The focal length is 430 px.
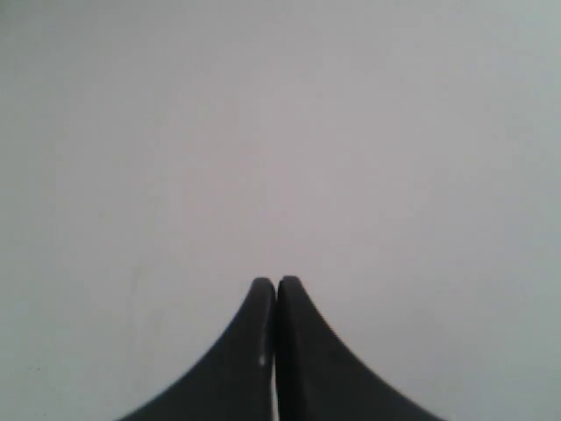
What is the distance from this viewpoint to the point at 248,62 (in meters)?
0.365

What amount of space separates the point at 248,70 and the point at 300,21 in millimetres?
65

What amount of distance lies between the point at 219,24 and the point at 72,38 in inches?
5.11

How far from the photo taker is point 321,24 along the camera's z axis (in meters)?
0.374

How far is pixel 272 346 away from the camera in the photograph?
0.088 metres

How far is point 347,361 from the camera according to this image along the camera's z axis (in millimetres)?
77

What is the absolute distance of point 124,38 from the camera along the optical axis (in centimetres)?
38.0

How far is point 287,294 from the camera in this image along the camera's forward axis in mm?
104

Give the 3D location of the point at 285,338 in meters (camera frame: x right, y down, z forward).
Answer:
(0.001, 0.030, 0.090)

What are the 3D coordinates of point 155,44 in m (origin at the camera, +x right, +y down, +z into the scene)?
(-0.107, -0.128, 0.376)

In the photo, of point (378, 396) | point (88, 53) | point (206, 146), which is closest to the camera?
point (378, 396)

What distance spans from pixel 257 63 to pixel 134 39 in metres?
0.111

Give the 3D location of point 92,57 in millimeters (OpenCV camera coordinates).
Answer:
(-161, -116, 375)

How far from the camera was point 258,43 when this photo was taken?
0.371m

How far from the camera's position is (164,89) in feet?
1.182

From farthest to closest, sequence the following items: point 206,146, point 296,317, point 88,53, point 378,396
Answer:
point 88,53
point 206,146
point 296,317
point 378,396

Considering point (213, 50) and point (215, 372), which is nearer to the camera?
point (215, 372)

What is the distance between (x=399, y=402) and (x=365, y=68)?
12.79 inches

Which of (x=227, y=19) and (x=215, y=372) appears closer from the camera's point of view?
(x=215, y=372)

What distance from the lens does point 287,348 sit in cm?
8.4

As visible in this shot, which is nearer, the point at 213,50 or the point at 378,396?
the point at 378,396

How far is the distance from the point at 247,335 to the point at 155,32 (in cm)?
35.5

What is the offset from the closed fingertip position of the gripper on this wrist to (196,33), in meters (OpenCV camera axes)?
(-0.071, -0.170, 0.257)

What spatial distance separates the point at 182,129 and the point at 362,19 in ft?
0.589

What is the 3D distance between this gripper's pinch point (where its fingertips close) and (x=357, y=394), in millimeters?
56

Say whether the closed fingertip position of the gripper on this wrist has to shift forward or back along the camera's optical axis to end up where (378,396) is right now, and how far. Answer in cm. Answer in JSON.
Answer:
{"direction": "back", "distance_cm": 5.5}
